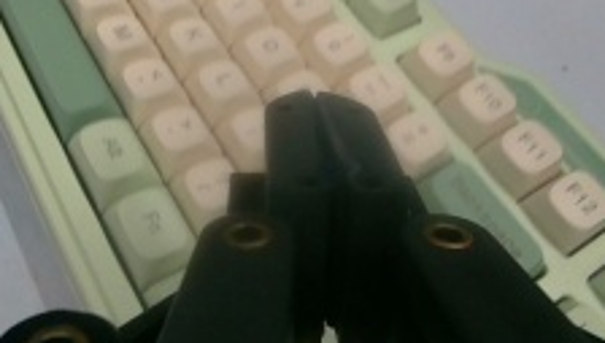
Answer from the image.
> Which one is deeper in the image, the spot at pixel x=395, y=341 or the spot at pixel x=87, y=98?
The spot at pixel x=87, y=98
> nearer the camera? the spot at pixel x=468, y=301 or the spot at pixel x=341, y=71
The spot at pixel x=468, y=301
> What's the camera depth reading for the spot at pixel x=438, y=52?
Approximately 18.1 cm
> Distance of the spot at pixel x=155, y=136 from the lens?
Approximately 15.4 cm
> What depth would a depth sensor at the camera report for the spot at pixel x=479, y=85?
Approximately 17.6 cm
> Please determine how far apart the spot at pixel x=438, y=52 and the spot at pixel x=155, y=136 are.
Approximately 9.0 cm
